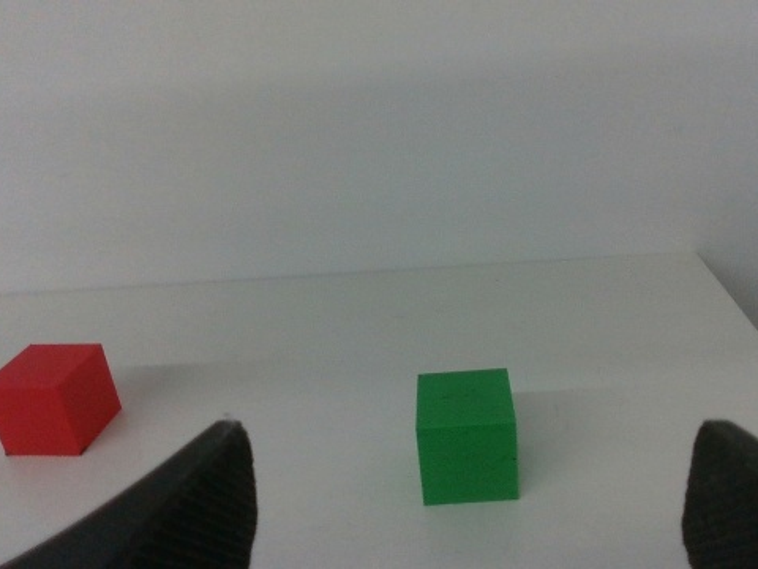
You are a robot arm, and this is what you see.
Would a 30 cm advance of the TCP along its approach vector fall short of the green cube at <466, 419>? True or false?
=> False
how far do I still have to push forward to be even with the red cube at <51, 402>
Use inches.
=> 10.5 in
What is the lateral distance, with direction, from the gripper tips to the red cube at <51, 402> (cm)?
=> Left by 23.0 cm
